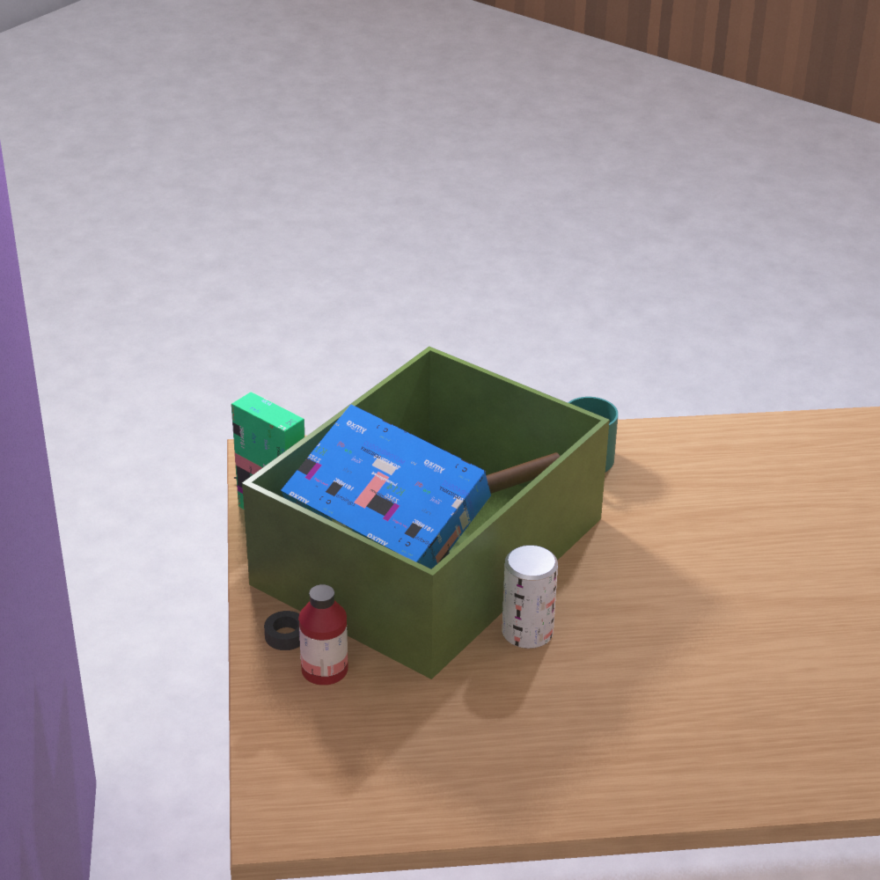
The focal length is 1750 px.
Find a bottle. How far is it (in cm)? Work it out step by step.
Pixel: (323, 638)
Endpoints: (299, 634), (347, 634)
Size in pixels = 347 - 299 = 48 px
Physical size ≈ 5.8 cm
Depth = focal length · physical size / size in pixels = 1750 · 5.8 / 48 = 211.5 cm
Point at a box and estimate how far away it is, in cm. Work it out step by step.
Pixel: (390, 487)
Endpoints: (314, 450), (468, 525)
Size in pixels = √((468 - 314)² + (525 - 450)²) = 171 px
Physical size ≈ 22.3 cm
Depth = focal length · physical size / size in pixels = 1750 · 22.3 / 171 = 228.2 cm
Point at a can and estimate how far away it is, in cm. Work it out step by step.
Pixel: (529, 597)
Endpoints: (527, 648), (532, 546)
Size in pixels = √((532 - 527)² + (648 - 546)²) = 102 px
Physical size ≈ 13.3 cm
Depth = focal length · physical size / size in pixels = 1750 · 13.3 / 102 = 228.2 cm
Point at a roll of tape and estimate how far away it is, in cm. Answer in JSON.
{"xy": [280, 623], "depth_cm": 224.8}
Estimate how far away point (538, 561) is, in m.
2.178
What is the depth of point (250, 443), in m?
2.365
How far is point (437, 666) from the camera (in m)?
2.182
